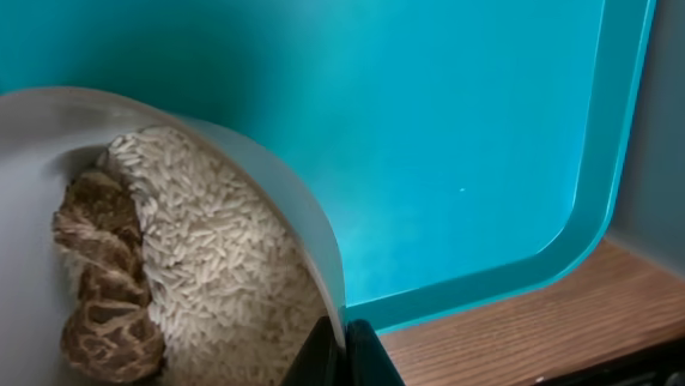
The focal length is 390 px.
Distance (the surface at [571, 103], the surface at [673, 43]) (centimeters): 4.8
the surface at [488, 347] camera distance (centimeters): 28.1
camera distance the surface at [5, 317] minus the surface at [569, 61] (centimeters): -9.0
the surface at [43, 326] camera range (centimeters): 12.0
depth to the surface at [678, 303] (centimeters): 31.4
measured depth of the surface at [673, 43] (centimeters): 18.6
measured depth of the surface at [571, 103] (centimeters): 21.2
